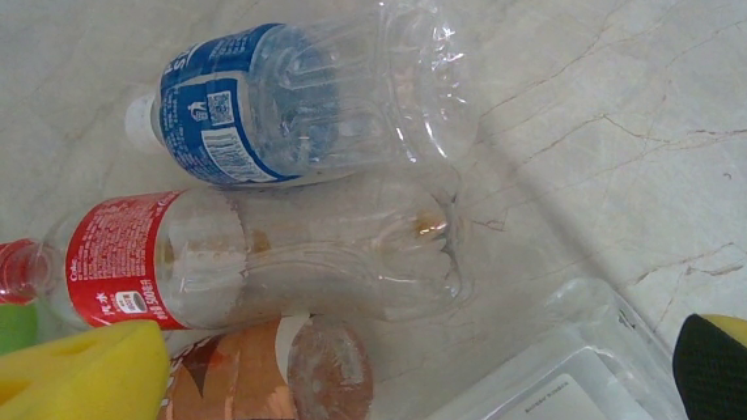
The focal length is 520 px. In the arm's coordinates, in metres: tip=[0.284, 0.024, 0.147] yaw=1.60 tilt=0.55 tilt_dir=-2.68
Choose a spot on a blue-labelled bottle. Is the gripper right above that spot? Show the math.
Blue-labelled bottle: at (301, 97)
Going straight down, the gripper lands at: (498, 241)
Error right in the picture: about -0.059 m
Error up in the picture: about 0.058 m
Picture right, in the arm's axes = (cos(yaw), sin(yaw)) = (cos(1.60), sin(1.60)) = (-0.029, 1.000)
Picture up, in the arm's axes = (-sin(yaw), cos(yaw)) = (-1.000, -0.029)
Move = error right * picture right + error up * picture up = -0.059 * (-0.029, 1.000) + 0.058 * (-1.000, -0.029) = (-0.056, -0.061) m
Goal = tip + move = (0.284, 0.024) + (-0.056, -0.061) = (0.228, -0.037) m
Distance to move = sqrt((-0.056)^2 + (-0.061)^2) = 0.083 m
Lined up (within 0.02 m)? 0.083 >= 0.02, so no
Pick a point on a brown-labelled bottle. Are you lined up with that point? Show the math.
Brown-labelled bottle: at (281, 385)
Going straight down, the gripper lands at: (498, 241)
Error right in the picture: about -0.072 m
Error up in the picture: about -0.046 m
Picture right, in the arm's axes = (cos(yaw), sin(yaw)) = (cos(1.60), sin(1.60)) = (-0.029, 1.000)
Picture up, in the arm's axes = (-sin(yaw), cos(yaw)) = (-1.000, -0.029)
Move = error right * picture right + error up * picture up = -0.072 * (-0.029, 1.000) + (-0.046) * (-1.000, -0.029) = (0.048, -0.071) m
Goal = tip + move = (0.284, 0.024) + (0.048, -0.071) = (0.332, -0.047) m
Distance to move = sqrt(0.048^2 + (-0.071)^2) = 0.086 m
Lined up (within 0.02 m)? 0.086 >= 0.02, so no
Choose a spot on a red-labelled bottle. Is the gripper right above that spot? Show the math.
Red-labelled bottle: at (249, 261)
Going straight down, the gripper lands at: (498, 241)
Error right in the picture: about -0.096 m
Error up in the picture: about -0.004 m
Picture right, in the arm's axes = (cos(yaw), sin(yaw)) = (cos(1.60), sin(1.60)) = (-0.029, 1.000)
Picture up, in the arm's axes = (-sin(yaw), cos(yaw)) = (-1.000, -0.029)
Move = error right * picture right + error up * picture up = -0.096 * (-0.029, 1.000) + (-0.004) * (-1.000, -0.029) = (0.007, -0.096) m
Goal = tip + move = (0.284, 0.024) + (0.007, -0.096) = (0.291, -0.072) m
Distance to move = sqrt(0.007^2 + (-0.096)^2) = 0.096 m
Lined up (within 0.02 m)? 0.096 >= 0.02, so no
